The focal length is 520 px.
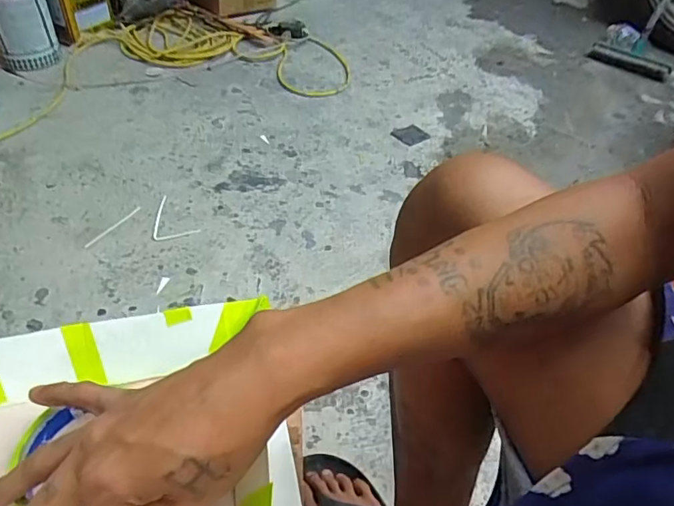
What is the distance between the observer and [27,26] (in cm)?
141.1

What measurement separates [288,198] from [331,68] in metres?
0.623

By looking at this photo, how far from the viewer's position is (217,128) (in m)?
1.300

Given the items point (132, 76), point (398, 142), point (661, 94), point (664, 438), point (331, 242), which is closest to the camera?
point (664, 438)

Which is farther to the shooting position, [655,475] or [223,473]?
[655,475]

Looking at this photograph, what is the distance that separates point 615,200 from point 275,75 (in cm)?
138.2

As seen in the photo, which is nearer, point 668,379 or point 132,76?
point 668,379

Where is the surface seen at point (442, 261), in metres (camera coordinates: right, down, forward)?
(0.058, 0.005, 0.286)

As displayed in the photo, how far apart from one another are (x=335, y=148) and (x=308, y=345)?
106.3cm

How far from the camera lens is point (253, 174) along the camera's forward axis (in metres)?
1.161

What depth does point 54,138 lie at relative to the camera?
1.217 metres

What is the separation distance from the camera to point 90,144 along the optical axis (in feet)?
3.918

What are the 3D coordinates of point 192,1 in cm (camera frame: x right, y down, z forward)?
(-48.8, -84.3, 177.1)

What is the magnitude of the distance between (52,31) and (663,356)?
1.649 metres

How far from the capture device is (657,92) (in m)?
1.620

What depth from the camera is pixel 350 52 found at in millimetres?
1631

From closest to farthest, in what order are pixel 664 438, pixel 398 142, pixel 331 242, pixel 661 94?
1. pixel 664 438
2. pixel 331 242
3. pixel 398 142
4. pixel 661 94

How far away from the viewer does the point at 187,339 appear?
0.361 m

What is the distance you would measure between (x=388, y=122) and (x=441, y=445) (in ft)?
3.488

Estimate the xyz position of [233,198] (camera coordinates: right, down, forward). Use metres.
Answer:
(-0.223, -0.115, 1.108)

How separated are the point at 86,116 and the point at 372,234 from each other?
0.803 meters

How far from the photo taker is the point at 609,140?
140.3 cm

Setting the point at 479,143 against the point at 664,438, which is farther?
the point at 479,143
